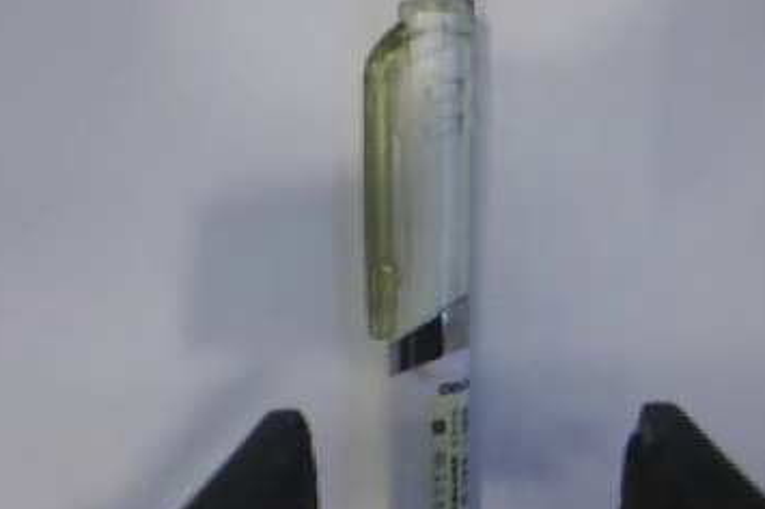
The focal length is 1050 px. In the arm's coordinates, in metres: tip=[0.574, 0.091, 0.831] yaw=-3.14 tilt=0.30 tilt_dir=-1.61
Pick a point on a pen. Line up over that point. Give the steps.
Pen: at (434, 367)
Spot straight below the gripper: (457, 370)
Offset right in the image ≈ -0.003 m
Offset up in the image ≈ 0.001 m
Image right, in the arm's axes = (cos(yaw), sin(yaw)) = (cos(-3.14), sin(-3.14)) = (-1.000, -0.002)
Image up, in the arm's axes = (-sin(yaw), cos(yaw)) = (0.002, -1.000)
Move = offset right × image right + offset up × image up = -0.003 × (-1.000, -0.002) + 0.001 × (0.002, -1.000) = (0.003, -0.001) m
Target = tip + move = (0.574, 0.091) + (0.003, -0.001) = (0.577, 0.090) m
Length of the move = √(0.003² + (-0.001)²) = 0.003 m
Lined up before moving (within 0.02 m)? 0.003 < 0.02, so yes
